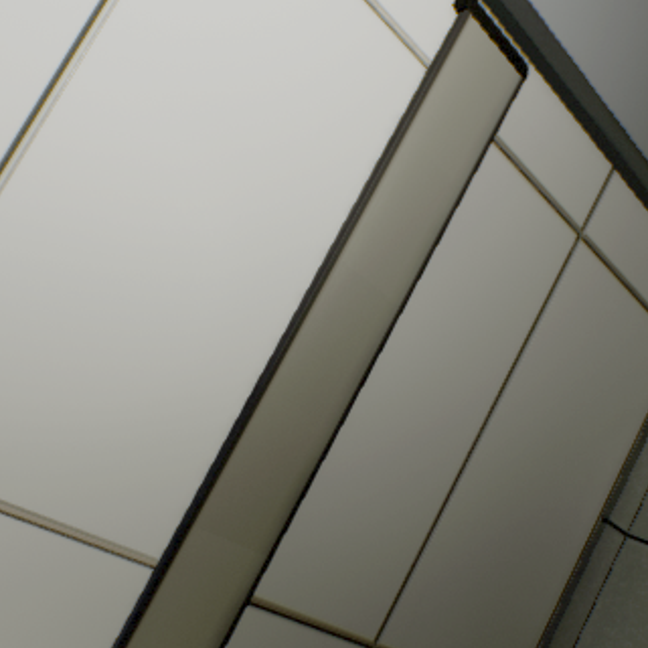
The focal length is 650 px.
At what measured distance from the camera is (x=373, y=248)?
114 centimetres

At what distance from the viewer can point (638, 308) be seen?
5.28 ft

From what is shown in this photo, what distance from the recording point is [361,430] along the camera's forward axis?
4.00 ft

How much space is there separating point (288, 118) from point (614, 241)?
2.83 ft

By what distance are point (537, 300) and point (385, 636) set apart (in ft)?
2.59

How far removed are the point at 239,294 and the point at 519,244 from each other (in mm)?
639

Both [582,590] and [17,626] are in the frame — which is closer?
[17,626]

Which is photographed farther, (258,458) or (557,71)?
(557,71)

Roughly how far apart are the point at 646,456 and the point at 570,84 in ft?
3.05

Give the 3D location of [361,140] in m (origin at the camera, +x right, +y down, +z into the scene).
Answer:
(0.06, -0.31, 1.18)

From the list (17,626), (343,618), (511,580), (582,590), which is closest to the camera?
(17,626)

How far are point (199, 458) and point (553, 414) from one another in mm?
853

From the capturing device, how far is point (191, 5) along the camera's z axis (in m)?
1.02

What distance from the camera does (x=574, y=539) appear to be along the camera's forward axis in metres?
1.56

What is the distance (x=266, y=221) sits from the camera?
3.61 feet

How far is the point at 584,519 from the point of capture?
1574mm

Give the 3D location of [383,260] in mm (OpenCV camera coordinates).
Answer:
(104, -103, 1157)

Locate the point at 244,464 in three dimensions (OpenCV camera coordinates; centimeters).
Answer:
(-13, 24, 104)

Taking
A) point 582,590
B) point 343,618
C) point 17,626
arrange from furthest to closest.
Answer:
1. point 582,590
2. point 343,618
3. point 17,626

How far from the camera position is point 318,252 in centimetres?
115

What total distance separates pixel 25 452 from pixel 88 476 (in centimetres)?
10

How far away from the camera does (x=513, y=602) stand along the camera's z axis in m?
1.47
